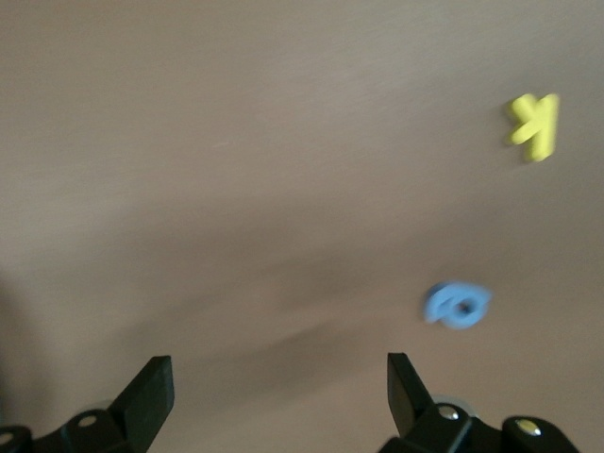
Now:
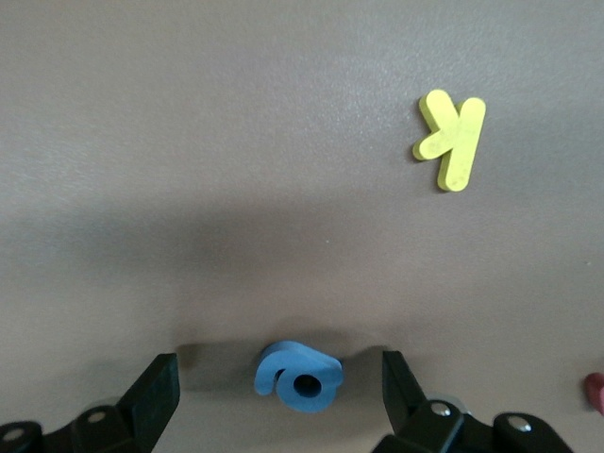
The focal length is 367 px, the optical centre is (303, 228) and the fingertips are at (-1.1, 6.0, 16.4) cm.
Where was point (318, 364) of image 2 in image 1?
[472, 290]
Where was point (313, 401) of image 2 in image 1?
[472, 315]
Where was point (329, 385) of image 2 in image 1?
[481, 302]
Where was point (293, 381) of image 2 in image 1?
[454, 306]
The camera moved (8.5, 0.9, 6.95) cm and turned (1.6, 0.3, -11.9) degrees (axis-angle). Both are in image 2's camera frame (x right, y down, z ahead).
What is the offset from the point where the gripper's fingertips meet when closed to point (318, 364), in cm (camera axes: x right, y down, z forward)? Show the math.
In image 1: (472, 290)
Lens distortion: small
Corrected for the turn = (472, 290) rotated by (-1.6, -0.3, 11.9) degrees = (453, 334)
Parallax in x = 453 - 318 = 135 px
Pixels from centre = 453 - 303 = 150 px
Depth = (focal length * move right - pixels from centre * move ahead) / parallax = (367 * 8.5 - 150 * 6.95) / 135 = (3119.5 - 1042.5) / 135 = 2077 / 135 = 15.4 cm
Right of the camera = (x - centre x) * depth / focal length = (318 - 303) * 15.4 / 367 = 0.6 cm
Down from the camera = (y - centre y) * depth / focal length = (364 - 228) * 15.4 / 367 = 5.7 cm
Offset = (right, down, depth) - fingertips = (0.6, 5.7, 15.4) - (-1.1, 6.0, 16.4) = (1.7, -0.3, -1.0) cm
Between the fingers? yes
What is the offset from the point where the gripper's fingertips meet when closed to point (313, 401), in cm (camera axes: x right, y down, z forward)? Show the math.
In image 1: (472, 315)
Lens distortion: small
Corrected for the turn = (472, 315) rotated by (-1.6, -0.3, 11.9) degrees = (448, 359)
Parallax in x = 448 - 313 = 135 px
Pixels from centre = 448 - 303 = 145 px
Depth = (focal length * move right - pixels from centre * move ahead) / parallax = (367 * 8.5 - 145 * 6.95) / 135 = (3119.5 - 1007.75) / 135 = 2111.75 / 135 = 15.6 cm
Right of the camera = (x - centre x) * depth / focal length = (313 - 303) * 15.6 / 367 = 0.4 cm
Down from the camera = (y - centre y) * depth / focal length = (401 - 228) * 15.6 / 367 = 7.4 cm
Offset = (right, down, depth) - fingertips = (0.4, 7.4, 15.6) - (-1.1, 6.0, 16.4) = (1.5, 1.4, -0.8) cm
Between the fingers? maybe
